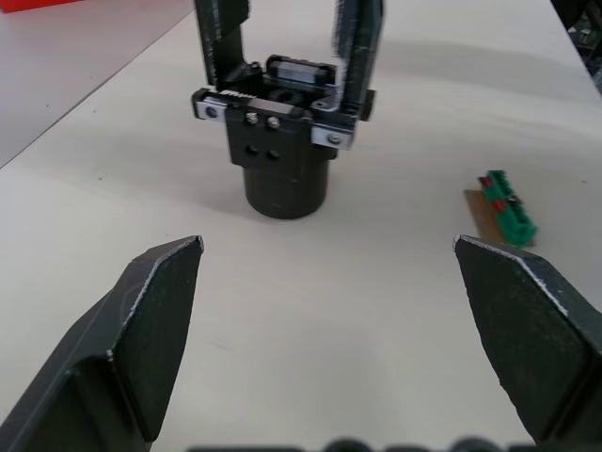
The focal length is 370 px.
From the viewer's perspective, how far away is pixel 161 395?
7.0 cm

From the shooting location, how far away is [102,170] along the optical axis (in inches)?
8.92

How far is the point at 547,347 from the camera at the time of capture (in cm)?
6.5

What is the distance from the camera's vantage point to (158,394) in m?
0.069

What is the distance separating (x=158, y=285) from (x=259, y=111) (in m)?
0.098

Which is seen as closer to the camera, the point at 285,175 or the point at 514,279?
the point at 514,279

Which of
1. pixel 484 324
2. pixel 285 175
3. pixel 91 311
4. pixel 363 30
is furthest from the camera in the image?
pixel 285 175

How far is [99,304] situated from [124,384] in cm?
1.5

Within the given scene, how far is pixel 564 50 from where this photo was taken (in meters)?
0.333

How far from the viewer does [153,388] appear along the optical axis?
67 mm

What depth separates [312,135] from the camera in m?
0.155

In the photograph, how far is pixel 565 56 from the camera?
325mm

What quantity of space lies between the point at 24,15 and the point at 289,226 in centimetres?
45.0

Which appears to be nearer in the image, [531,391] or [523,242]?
[531,391]

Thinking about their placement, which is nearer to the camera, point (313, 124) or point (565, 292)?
point (565, 292)

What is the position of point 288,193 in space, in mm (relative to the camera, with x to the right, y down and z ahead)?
(-6, -16, 183)

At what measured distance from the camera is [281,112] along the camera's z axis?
14.9 centimetres

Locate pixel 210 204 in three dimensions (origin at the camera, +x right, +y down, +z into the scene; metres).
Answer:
(-0.051, -0.011, 0.206)

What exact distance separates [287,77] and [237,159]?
0.158ft

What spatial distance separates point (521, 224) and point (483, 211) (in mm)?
24

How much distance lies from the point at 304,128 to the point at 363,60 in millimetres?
34

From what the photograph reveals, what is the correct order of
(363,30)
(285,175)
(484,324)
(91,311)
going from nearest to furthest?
1. (91,311)
2. (484,324)
3. (363,30)
4. (285,175)

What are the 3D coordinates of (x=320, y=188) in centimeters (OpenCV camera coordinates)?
(1.0, -1.9, 19.4)
